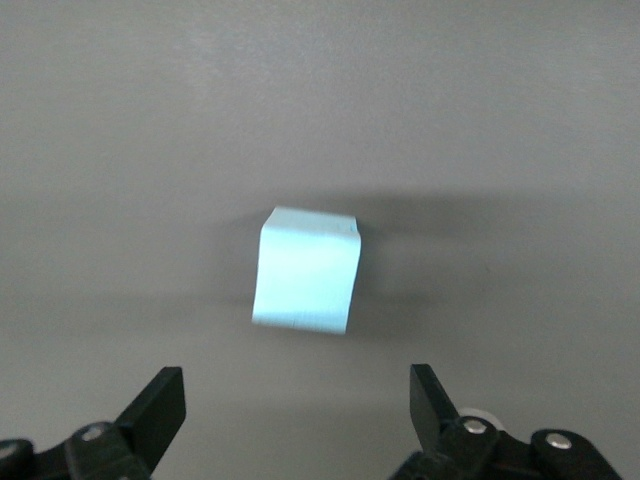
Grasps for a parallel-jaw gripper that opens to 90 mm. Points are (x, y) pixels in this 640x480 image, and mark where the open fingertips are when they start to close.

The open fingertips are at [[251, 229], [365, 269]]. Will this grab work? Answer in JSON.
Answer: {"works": true}

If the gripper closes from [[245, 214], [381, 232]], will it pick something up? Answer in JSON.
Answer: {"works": true}

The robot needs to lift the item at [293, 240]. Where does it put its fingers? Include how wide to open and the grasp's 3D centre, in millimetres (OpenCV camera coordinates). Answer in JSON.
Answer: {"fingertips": [[248, 255], [366, 273]], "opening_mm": 78, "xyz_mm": [-10, 13, 252]}

